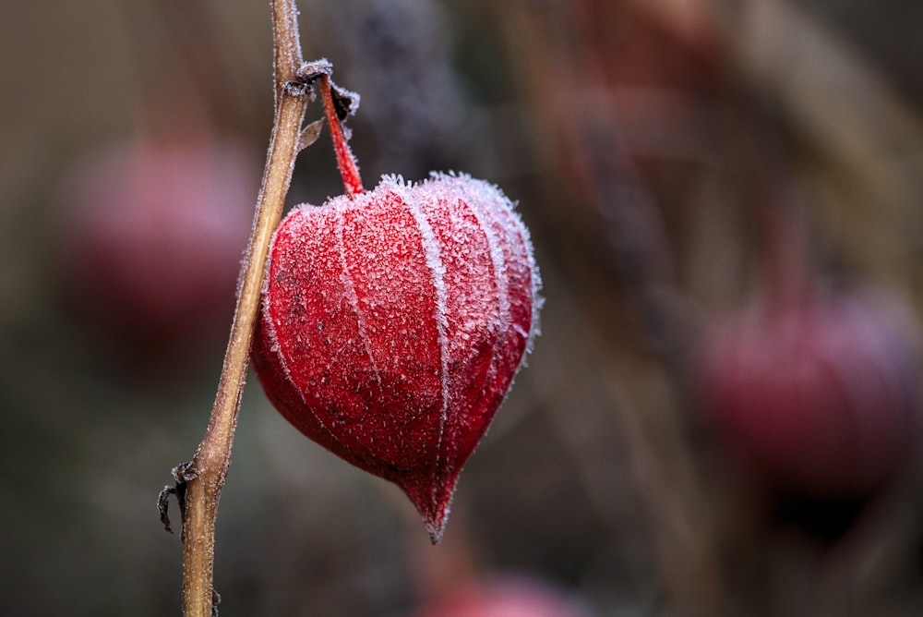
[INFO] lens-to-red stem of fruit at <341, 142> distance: 8.4 in.
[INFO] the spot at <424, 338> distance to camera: 8.1 in.
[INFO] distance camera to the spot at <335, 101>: 8.1 in.
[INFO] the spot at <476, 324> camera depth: 8.3 in.
